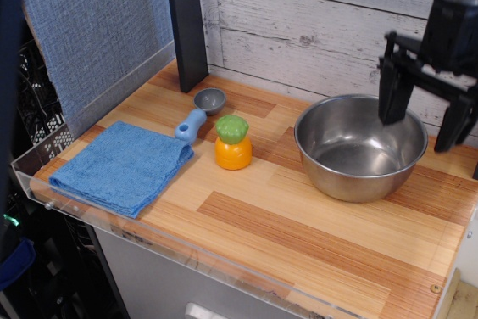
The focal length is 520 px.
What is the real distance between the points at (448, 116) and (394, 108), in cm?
5.6
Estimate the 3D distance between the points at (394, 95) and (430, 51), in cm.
4.9
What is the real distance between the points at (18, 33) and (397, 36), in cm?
33.0
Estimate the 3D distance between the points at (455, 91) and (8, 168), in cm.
32.0
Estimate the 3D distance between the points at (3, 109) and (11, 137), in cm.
0.9
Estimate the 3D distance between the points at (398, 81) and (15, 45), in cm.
32.4
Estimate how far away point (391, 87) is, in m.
0.405
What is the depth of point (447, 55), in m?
0.363
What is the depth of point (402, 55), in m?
0.402
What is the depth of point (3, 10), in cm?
12.4
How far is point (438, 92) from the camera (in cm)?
38.6
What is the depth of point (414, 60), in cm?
41.2
